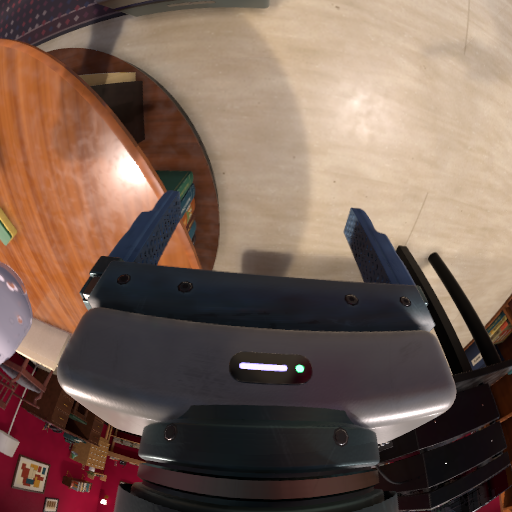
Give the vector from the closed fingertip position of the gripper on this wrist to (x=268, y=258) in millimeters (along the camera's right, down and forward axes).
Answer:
(50, 41, 970)

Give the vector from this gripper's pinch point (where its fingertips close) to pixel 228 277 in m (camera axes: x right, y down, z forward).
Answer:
(-0.014, 0.036, -0.084)

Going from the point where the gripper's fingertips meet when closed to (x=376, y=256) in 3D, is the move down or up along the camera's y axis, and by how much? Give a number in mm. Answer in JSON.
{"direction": "down", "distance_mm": 30}

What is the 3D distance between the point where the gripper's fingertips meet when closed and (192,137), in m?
0.68

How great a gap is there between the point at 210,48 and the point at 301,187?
0.60 m

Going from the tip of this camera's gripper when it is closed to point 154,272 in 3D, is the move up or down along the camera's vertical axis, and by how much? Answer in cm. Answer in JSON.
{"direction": "down", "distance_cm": 3.5}

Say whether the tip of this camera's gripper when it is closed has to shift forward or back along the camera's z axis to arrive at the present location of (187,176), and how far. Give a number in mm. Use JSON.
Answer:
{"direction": "forward", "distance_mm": 587}

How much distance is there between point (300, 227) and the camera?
102.3 cm

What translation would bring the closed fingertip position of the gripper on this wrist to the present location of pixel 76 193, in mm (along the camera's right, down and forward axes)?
(-361, -94, 242)

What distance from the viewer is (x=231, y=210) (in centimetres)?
98.6

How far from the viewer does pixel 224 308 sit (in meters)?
0.07

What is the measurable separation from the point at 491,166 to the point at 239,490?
4.517ft

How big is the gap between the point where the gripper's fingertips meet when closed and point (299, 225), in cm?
87.8

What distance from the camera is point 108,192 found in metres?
0.40

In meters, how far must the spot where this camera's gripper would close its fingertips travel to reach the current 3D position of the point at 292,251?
0.95

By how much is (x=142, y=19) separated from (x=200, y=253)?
93.1cm

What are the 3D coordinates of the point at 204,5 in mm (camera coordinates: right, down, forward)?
(-150, -730, 467)

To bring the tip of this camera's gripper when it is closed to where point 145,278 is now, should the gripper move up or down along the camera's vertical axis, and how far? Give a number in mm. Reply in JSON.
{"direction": "down", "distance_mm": 36}

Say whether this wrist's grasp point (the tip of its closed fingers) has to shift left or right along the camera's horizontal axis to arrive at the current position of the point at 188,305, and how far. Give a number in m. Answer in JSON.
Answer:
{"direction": "left", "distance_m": 0.024}

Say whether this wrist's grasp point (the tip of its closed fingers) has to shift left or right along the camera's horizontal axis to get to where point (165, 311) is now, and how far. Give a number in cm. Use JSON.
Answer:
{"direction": "left", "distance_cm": 3.0}
